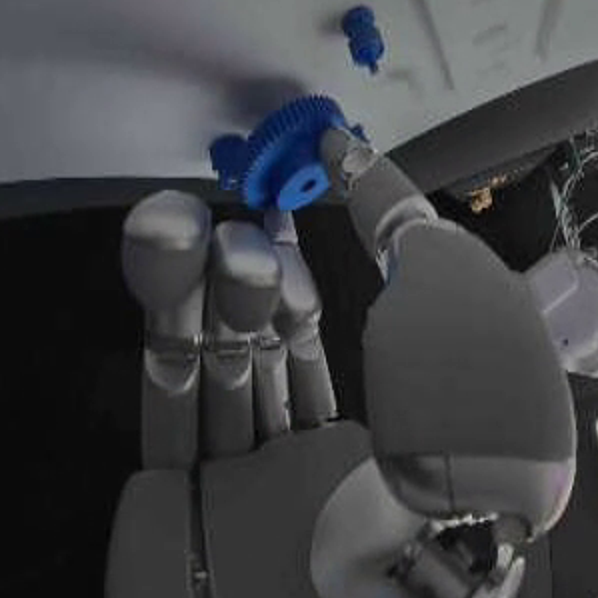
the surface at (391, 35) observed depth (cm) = 9
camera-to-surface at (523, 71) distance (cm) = 12
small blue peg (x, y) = (361, 33)
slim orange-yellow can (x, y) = Not found.
